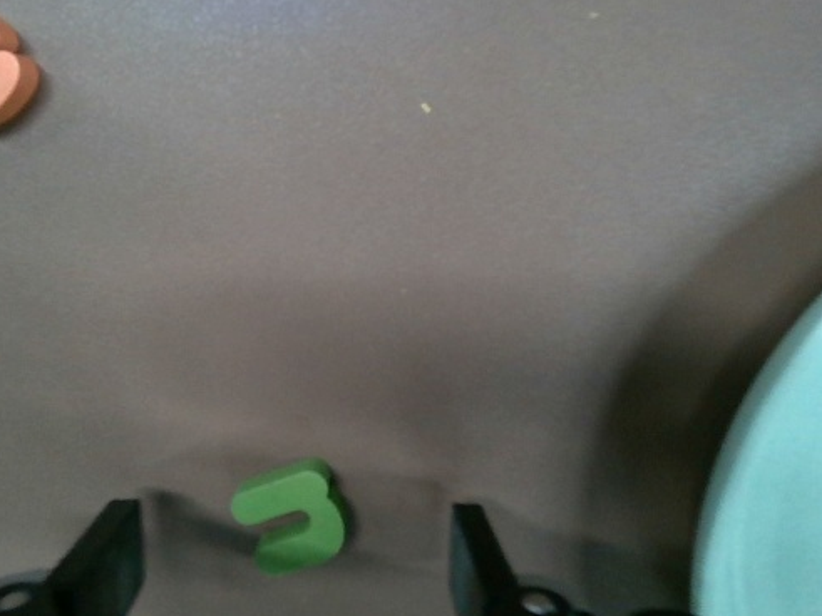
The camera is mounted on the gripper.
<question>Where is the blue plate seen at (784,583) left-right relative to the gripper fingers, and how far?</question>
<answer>11.3 centimeters right.</answer>
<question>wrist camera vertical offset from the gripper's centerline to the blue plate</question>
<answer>0.6 centimeters down.</answer>
